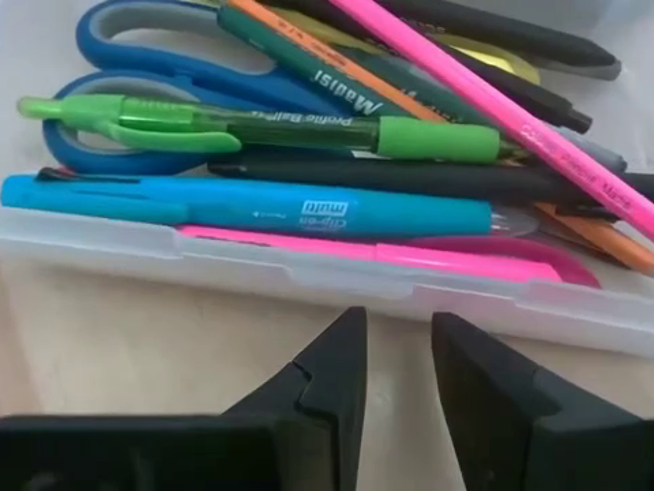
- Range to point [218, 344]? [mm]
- 129 millimeters
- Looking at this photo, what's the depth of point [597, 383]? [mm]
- 124 millimeters
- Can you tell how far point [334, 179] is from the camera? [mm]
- 129 millimeters
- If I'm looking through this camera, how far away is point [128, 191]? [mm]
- 124 millimeters
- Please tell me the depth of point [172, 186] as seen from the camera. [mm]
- 125 millimeters
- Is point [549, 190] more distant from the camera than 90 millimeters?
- yes
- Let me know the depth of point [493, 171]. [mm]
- 128 millimeters
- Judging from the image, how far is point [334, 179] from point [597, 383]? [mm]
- 98 millimeters
